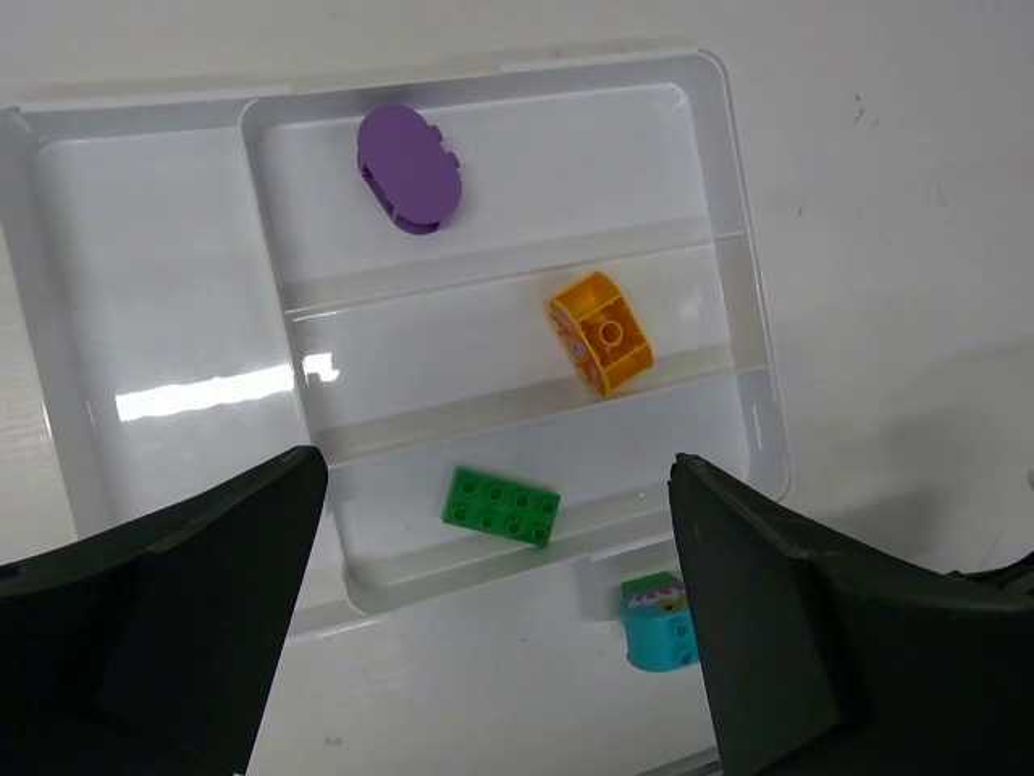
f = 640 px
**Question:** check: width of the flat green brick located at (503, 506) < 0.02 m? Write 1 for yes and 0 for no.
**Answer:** 0

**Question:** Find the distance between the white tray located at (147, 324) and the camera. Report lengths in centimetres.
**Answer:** Close to 32.7 cm.

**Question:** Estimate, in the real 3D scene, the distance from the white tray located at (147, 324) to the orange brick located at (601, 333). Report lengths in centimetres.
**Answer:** ~24.0 cm

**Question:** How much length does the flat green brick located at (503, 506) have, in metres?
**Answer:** Maybe 0.065 m.

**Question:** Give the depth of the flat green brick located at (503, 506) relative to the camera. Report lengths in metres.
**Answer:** Maybe 0.366 m.

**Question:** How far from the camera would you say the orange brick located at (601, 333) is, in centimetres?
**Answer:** Close to 35.5 cm.

